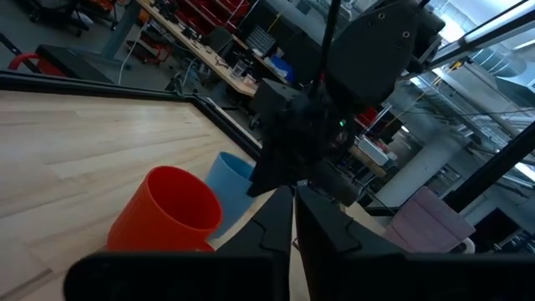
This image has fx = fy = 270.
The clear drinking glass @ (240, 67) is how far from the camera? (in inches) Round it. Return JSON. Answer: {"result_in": 91}
